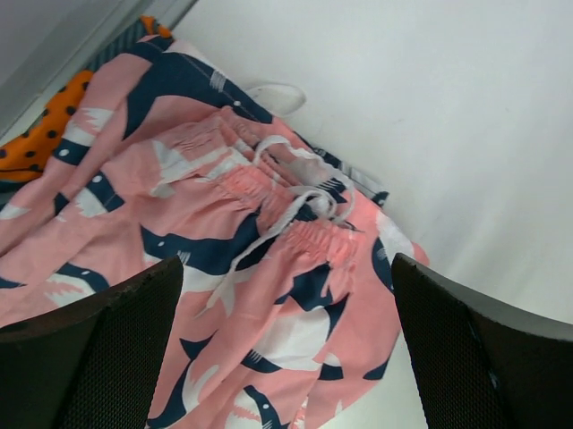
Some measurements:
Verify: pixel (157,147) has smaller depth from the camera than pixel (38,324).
No.
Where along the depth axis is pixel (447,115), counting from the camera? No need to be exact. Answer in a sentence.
From where the picture was taken, pixel (447,115) is about 37 centimeters away.
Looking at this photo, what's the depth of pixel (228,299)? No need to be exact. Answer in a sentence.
Relative to the camera, pixel (228,299) sits at a depth of 25 centimeters.
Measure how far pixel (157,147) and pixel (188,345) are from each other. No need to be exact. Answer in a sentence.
The 3D distance between pixel (157,147) and pixel (188,345) comes to 15 centimeters.
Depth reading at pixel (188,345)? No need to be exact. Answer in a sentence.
The depth of pixel (188,345) is 26 centimeters.
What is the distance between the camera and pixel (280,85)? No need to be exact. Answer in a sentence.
The depth of pixel (280,85) is 31 centimeters.
